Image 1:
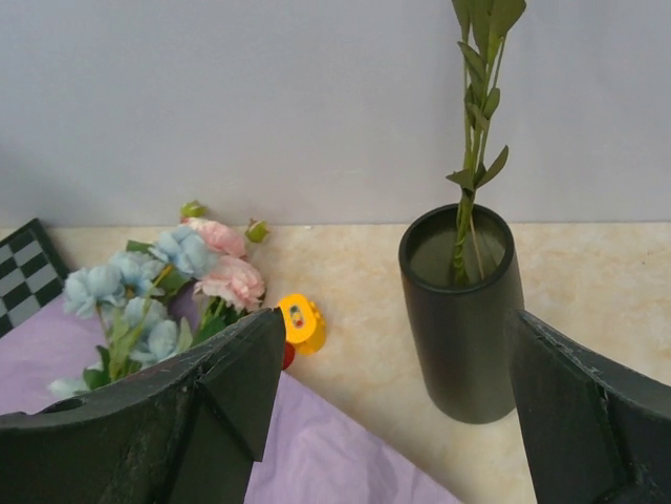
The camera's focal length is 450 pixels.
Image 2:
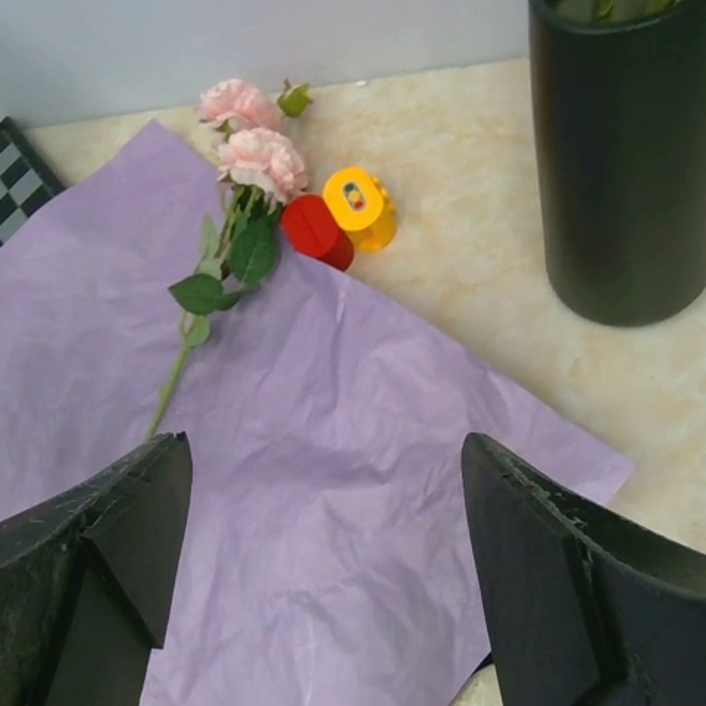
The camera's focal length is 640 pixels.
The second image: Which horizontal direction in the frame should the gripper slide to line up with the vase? right
